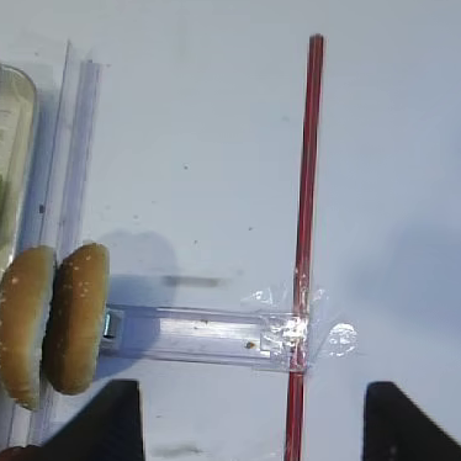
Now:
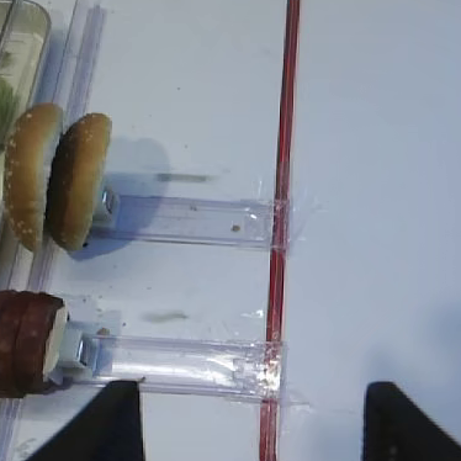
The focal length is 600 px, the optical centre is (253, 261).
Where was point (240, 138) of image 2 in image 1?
[256, 232]
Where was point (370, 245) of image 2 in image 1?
[399, 366]
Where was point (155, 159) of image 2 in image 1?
[162, 258]
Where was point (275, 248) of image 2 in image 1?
[293, 371]
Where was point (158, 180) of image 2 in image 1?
[165, 284]
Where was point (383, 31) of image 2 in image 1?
[423, 86]
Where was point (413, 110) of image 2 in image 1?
[454, 193]
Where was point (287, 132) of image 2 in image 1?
[309, 223]
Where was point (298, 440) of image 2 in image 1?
out of view
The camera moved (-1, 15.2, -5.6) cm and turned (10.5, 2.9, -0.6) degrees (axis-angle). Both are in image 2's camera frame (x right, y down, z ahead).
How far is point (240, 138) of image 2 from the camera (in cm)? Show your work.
Same point in image 1: (256, 232)
Lens distortion: small
With the camera's turn undone = (256, 232) rotated by (-10.5, -2.9, 0.6) degrees = (225, 342)
Parallax in y = 342 - 138 = 204 px
Pixels from centre = 342 - 261 = 81 px
Depth = (focal length * move down - pixels from centre * move ahead) / parallax = (600 * 15.2 - 81 * (-5.6)) / 204 = (9120 - (-453.6)) / 204 = 9573.6 / 204 = 46.9 cm
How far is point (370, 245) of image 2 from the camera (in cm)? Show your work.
Same point in image 1: (399, 366)
Lens distortion: small
With the camera's turn undone = (399, 366) rotated by (-10.5, -2.9, 0.6) degrees = (372, 484)
Parallax in y = 484 - 245 = 239 px
Pixels from centre = 484 - 261 = 223 px
Depth = (focal length * move down - pixels from centre * move ahead) / parallax = (600 * 15.2 - 223 * (-5.6)) / 239 = (9120 - (-1248.8)) / 239 = 10368.8 / 239 = 43.4 cm
